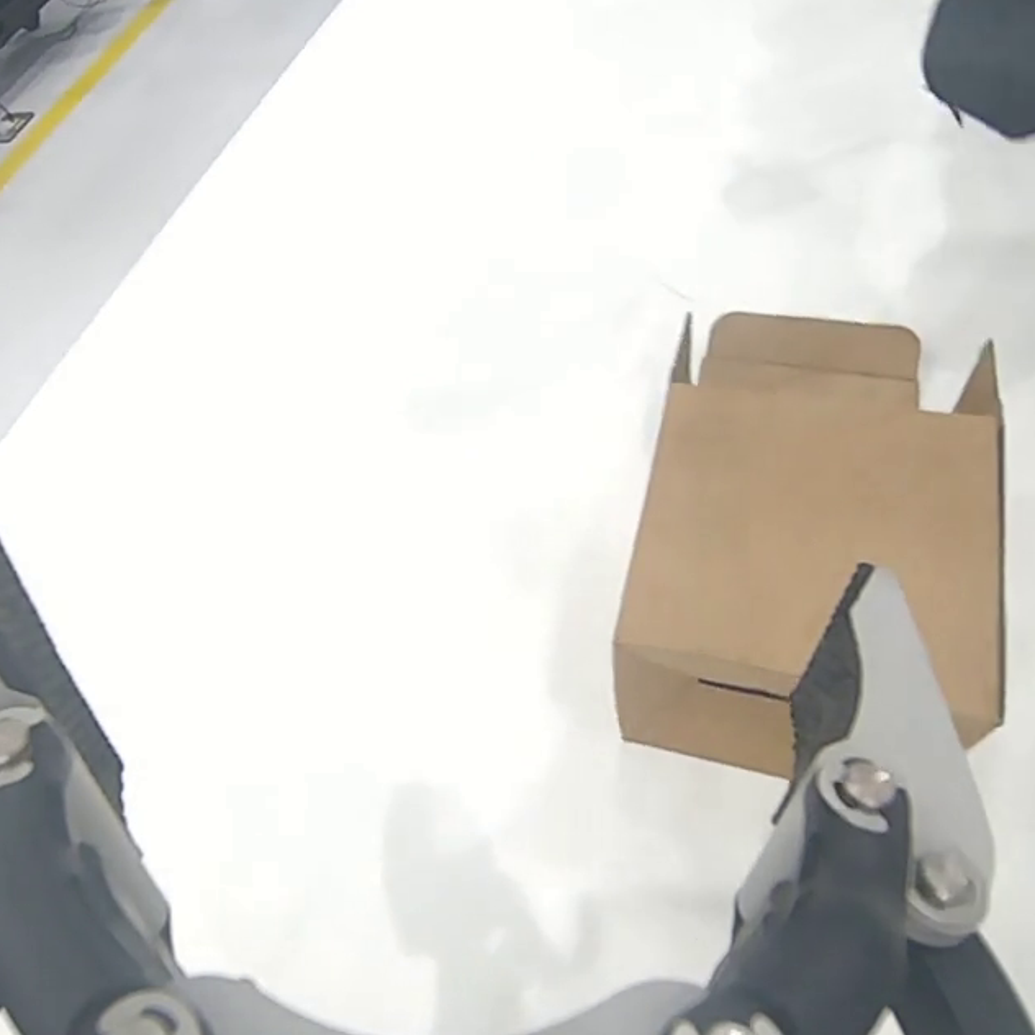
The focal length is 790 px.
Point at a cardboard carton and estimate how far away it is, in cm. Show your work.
Location: (804, 464)
Edge pixels: (638, 535), (1002, 565)
Size in the image = sqrt((1002 - 638)^2 + (565 - 535)^2) = 365 px
Actual size ≈ 8.1 cm
Depth = focal length * actual size / size in the image = 790 * 8.1 / 365 = 17.5 cm
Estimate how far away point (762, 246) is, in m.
0.339
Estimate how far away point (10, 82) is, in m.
2.154
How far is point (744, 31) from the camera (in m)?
0.420
